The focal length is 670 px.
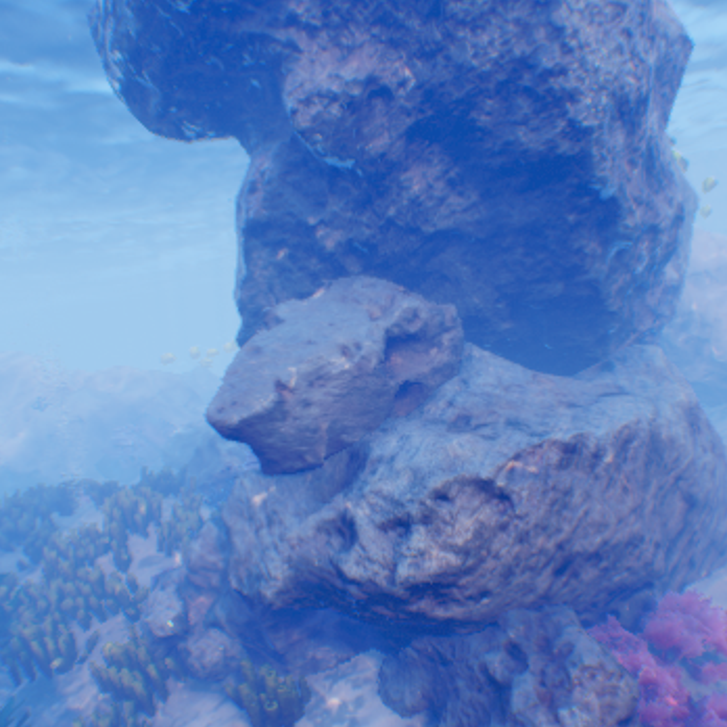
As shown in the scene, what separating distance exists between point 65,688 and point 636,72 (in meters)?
11.5

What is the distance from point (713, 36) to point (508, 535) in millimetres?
22750

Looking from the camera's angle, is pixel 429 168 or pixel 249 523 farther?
pixel 429 168

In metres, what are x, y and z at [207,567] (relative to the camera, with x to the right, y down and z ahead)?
(-2.31, 3.07, 10.06)

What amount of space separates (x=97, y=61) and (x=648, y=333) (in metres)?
15.9

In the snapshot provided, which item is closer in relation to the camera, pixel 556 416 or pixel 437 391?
pixel 556 416

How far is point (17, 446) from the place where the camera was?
24.4 m

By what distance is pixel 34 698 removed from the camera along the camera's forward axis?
9496 millimetres

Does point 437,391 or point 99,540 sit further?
point 99,540

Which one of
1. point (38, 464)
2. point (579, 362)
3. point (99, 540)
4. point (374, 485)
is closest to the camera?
point (374, 485)

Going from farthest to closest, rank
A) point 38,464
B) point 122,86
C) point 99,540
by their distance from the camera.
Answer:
point 38,464
point 99,540
point 122,86

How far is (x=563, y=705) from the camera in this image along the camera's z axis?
6219mm

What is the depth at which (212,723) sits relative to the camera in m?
8.52

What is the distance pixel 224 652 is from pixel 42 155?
75.7 feet

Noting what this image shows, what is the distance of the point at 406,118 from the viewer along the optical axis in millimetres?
8975

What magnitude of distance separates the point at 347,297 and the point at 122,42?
4599 mm

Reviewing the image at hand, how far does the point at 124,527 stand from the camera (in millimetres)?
12838

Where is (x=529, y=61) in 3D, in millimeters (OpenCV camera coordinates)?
(2073, -3718, 8291)

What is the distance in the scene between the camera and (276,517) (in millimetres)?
8153

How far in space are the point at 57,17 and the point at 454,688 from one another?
16574mm

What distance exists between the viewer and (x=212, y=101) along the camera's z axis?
10239 mm

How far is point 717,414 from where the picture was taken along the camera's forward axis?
17.5 m

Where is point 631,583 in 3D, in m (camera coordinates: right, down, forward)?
(3.55, 2.91, 8.56)
